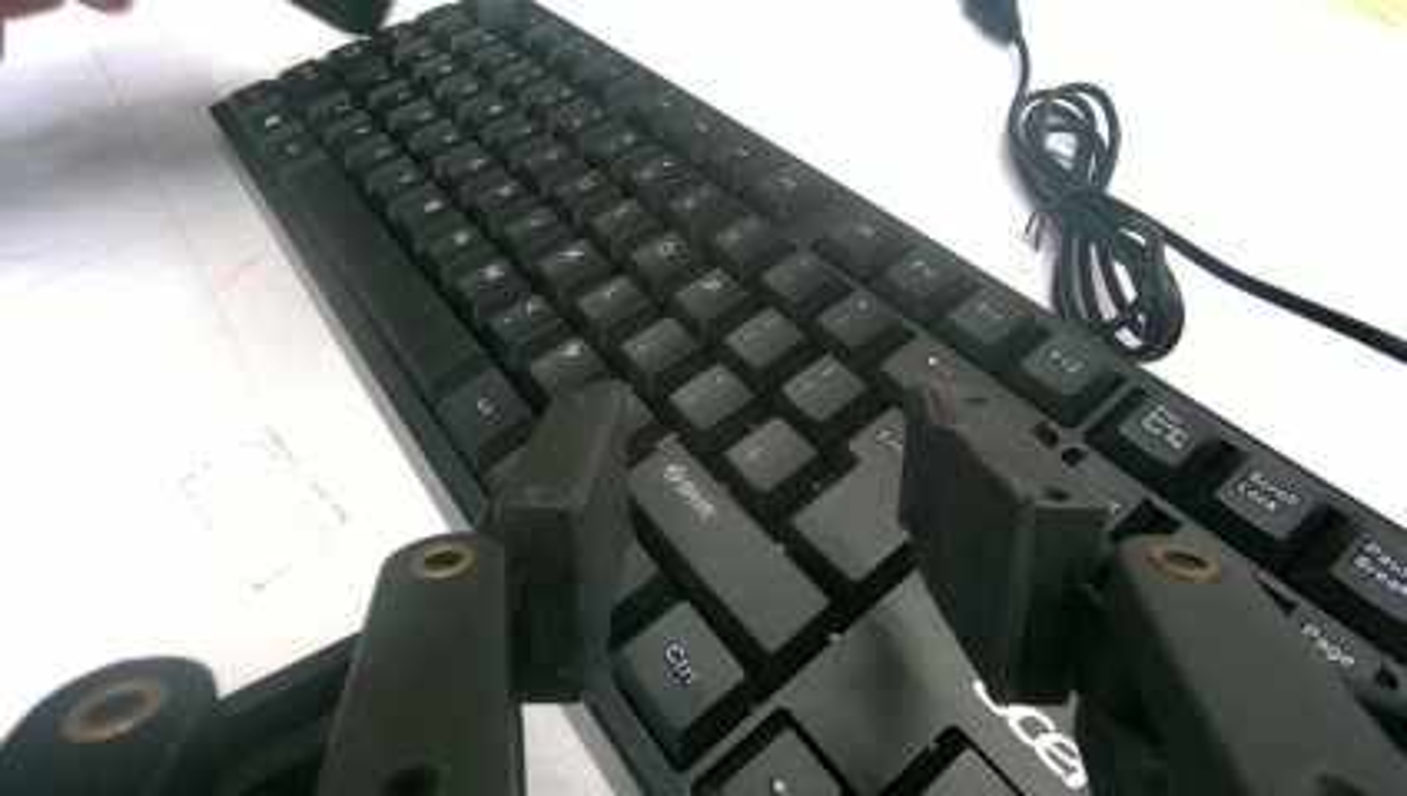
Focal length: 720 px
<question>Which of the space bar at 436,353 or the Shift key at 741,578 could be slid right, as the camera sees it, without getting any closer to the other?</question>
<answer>the Shift key</answer>
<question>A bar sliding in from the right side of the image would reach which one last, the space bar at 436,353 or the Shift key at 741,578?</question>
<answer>the space bar</answer>
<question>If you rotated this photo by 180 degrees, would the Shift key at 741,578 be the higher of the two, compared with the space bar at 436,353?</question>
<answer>yes</answer>
